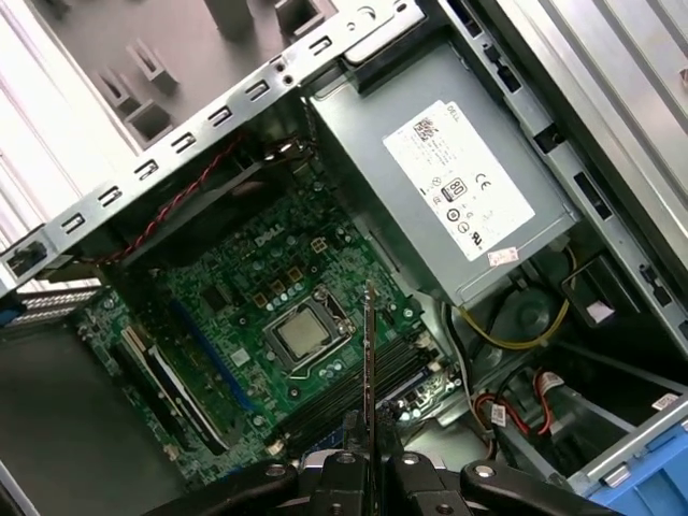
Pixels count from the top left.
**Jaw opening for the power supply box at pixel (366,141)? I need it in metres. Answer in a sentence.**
From the image, the width of the power supply box at pixel (366,141) is estimated at 0.078 metres.

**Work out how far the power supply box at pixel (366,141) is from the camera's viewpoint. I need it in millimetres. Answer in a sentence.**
The power supply box at pixel (366,141) appears at a camera distance of 220 millimetres.

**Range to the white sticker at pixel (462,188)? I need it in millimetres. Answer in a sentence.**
Measured from the camera, the white sticker at pixel (462,188) is 220 millimetres away.

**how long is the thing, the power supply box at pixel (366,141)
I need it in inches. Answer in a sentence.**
The true length of the power supply box at pixel (366,141), not its pixel size, is 4.6 inches.

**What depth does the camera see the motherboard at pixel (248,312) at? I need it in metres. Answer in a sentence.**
Along the camera's viewing axis, the motherboard at pixel (248,312) is 0.362 metres out.

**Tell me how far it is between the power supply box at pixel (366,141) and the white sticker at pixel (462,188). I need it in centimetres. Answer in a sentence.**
The actual distance between the power supply box at pixel (366,141) and the white sticker at pixel (462,188) is close to 5.6 centimetres.

